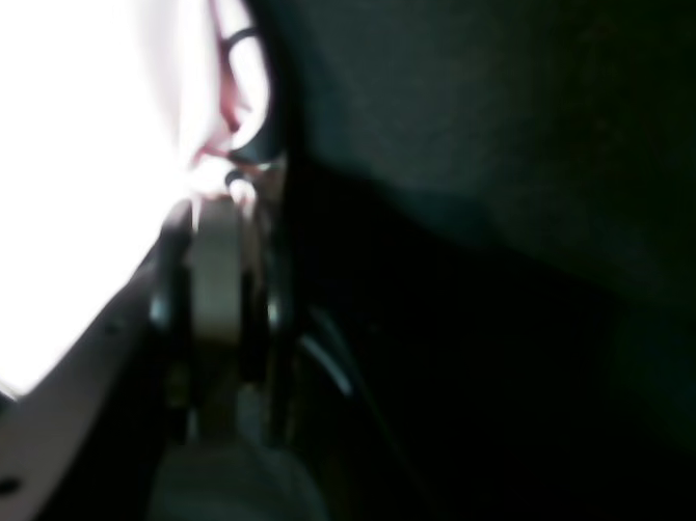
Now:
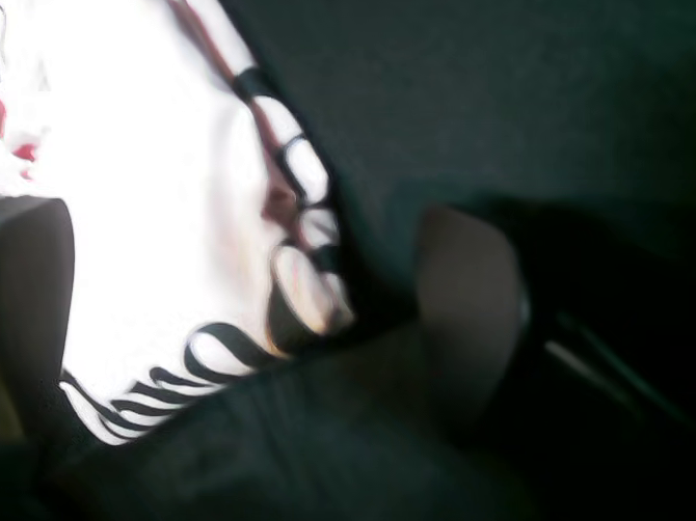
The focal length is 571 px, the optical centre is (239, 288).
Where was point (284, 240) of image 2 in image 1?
moved
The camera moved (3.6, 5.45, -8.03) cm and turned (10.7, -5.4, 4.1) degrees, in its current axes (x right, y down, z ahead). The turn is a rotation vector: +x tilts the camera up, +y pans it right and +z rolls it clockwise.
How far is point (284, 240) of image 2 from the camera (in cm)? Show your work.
In image 1: it moved, so can't triangulate
Depth by eye ≈ 15.6 cm
